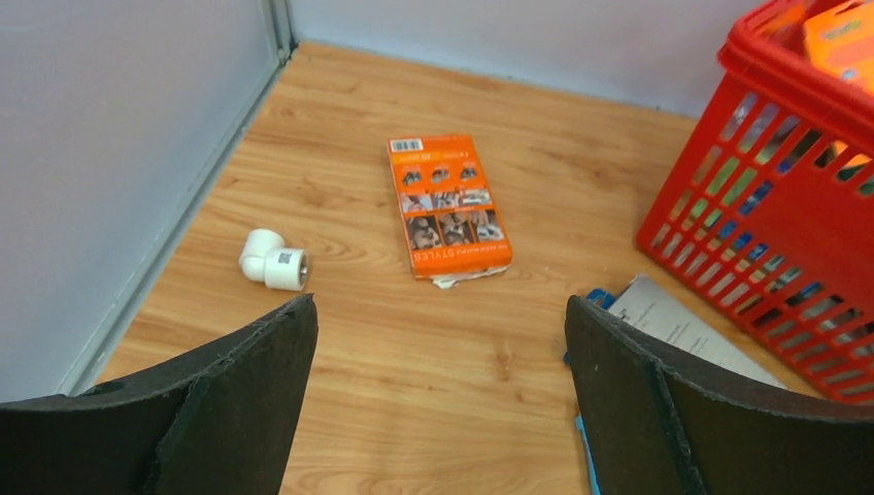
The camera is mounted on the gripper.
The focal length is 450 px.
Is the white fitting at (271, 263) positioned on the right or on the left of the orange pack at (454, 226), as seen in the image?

Left.

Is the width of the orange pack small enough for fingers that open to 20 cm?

Yes.

